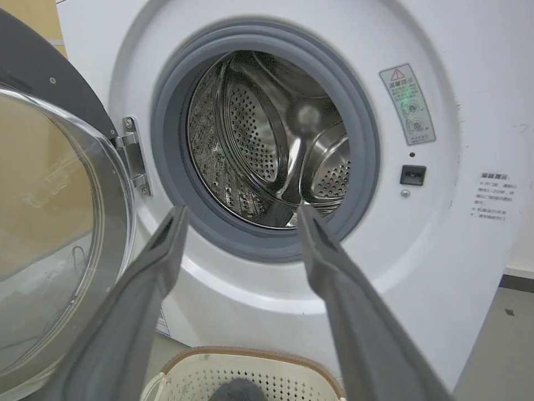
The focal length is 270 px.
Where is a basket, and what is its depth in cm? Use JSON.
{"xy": [291, 379], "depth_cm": 46.4}
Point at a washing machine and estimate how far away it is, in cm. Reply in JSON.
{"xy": [247, 109], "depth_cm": 73.1}
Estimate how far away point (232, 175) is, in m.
0.761
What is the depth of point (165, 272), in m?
0.084
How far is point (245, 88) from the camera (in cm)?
71.0
